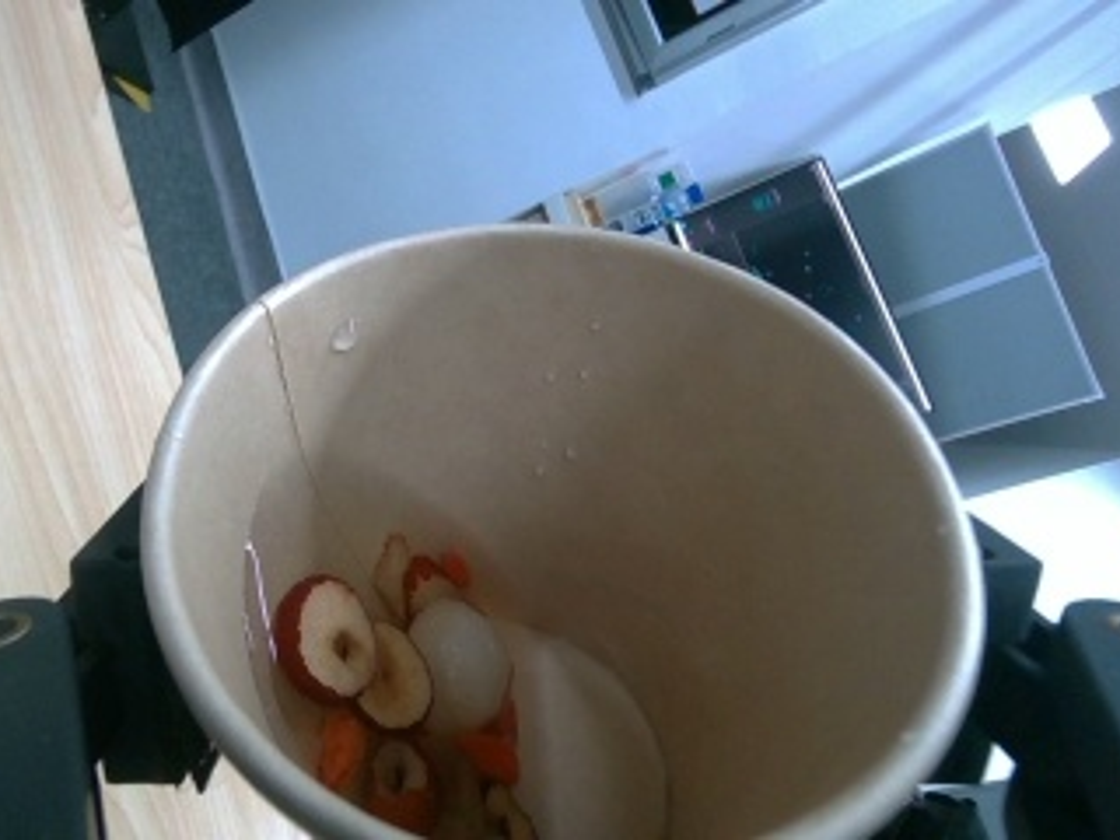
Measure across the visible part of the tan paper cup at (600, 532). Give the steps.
Real size ≈ 7.4 cm
Opposite edges: (145, 532), (971, 532)
Apparent size = 971 − 145 = 826 px
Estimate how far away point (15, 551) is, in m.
0.345
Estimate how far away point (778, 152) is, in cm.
154.2
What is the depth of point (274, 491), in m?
0.093
